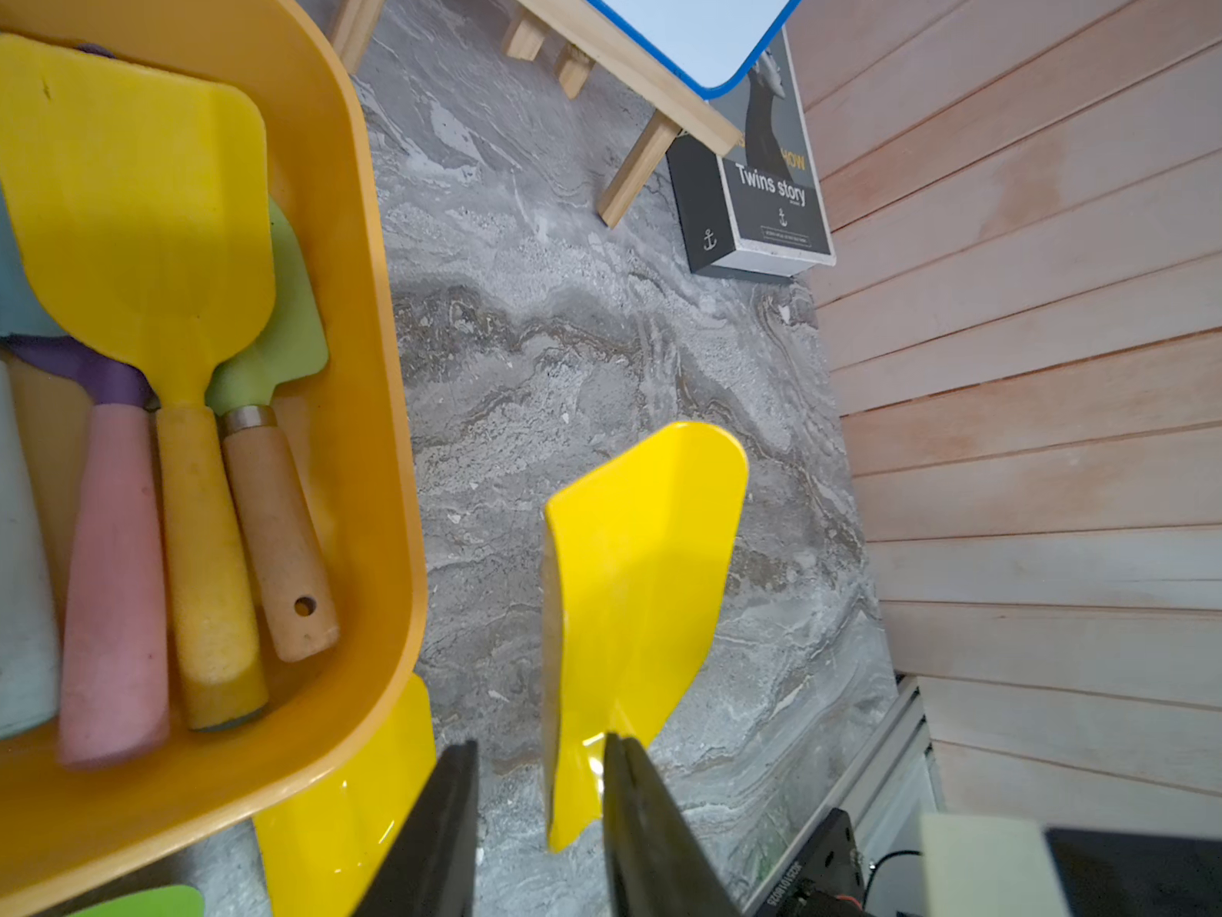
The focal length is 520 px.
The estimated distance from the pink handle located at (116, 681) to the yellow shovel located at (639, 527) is 0.151 m.
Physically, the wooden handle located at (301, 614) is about 0.079 m in length.
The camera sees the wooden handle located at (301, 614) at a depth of 0.182 m.
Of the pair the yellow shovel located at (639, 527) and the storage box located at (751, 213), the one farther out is the storage box.
